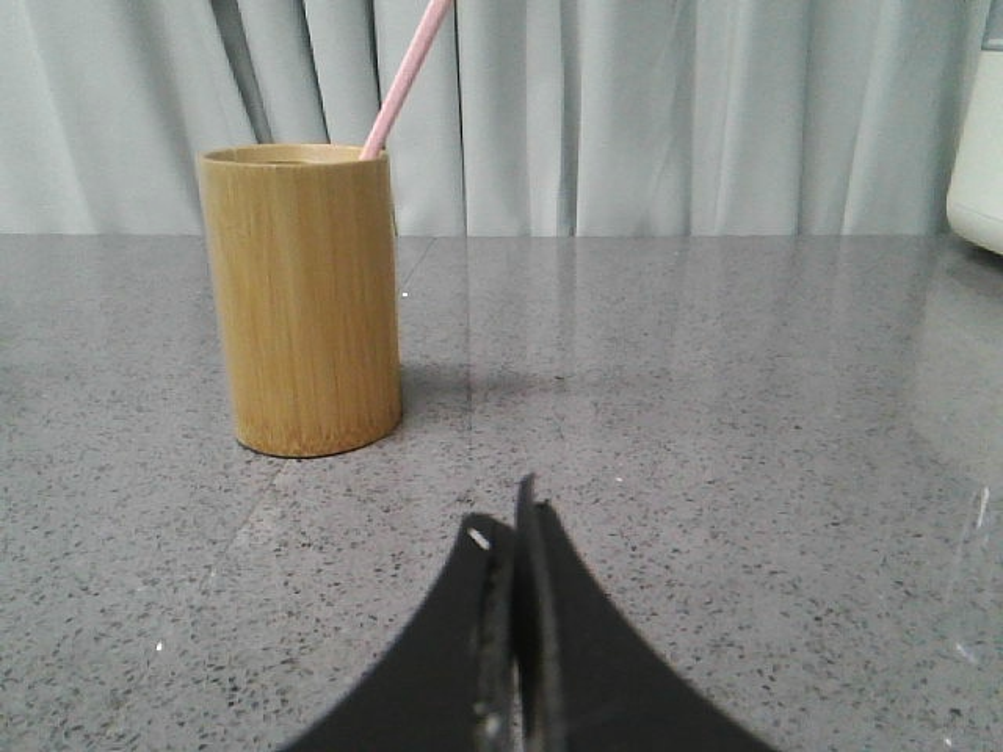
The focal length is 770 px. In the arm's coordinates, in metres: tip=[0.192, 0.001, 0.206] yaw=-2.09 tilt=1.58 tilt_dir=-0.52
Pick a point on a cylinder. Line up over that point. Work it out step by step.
Cylinder: pixel (304, 298)
Spot straight below the gripper: below the picture
Gap right in the picture ≈ -0.085 m
Gap up in the picture ≈ 0.213 m
Picture right, in the arm's axes = (cos(yaw), sin(yaw)) = (cos(-2.09), sin(-2.09)) = (-0.496, -0.868)
Picture up, in the arm's axes = (-sin(yaw), cos(yaw)) = (0.868, -0.496)
Move = gap right × picture right + gap up × picture up = -0.085 × (-0.496, -0.868) + 0.213 × (0.868, -0.496) = (0.227, -0.032) m
New position = tip + move = (0.192, 0.001) + (0.227, -0.032) = (0.419, -0.031) m
Length of the move = √(0.227² + (-0.032)²) = 0.229 m
Lined up before moving (within 0.02 m)? 0.229 ≥ 0.02, so no
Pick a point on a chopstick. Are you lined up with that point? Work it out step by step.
Chopstick: pixel (406, 77)
Spot straight below the gripper: below the picture
Gap right in the picture ≈ -0.036 m
Gap up in the picture ≈ 0.245 m
Picture right, in the arm's axes = (cos(yaw), sin(yaw)) = (cos(-2.09), sin(-2.09)) = (-0.496, -0.868)
Picture up, in the arm's axes = (-sin(yaw), cos(yaw)) = (0.868, -0.496)
Move = gap right × picture right + gap up × picture up = -0.036 × (-0.496, -0.868) + 0.245 × (0.868, -0.496) = (0.231, -0.090) m
New position = tip + move = (0.192, 0.001) + (0.231, -0.090) = (0.423, -0.089) m
Length of the move = √(0.231² + (-0.090)²) = 0.248 m
Lined up (within 0.02 m)? 0.248 ≥ 0.02, so no
